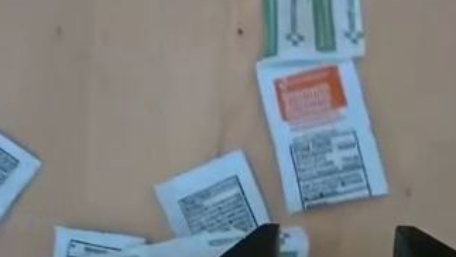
If you trim the photo inward from its right edge, which gets cut off first, the orange-printed packet seen at (328, 156) or the white packet seen at (212, 199)?
Answer: the orange-printed packet
If the orange-printed packet seen at (328, 156) stays put and the white packet seen at (212, 199) is nudged sideways toward it, is the white packet seen at (212, 199) nudged right or left?
Answer: right
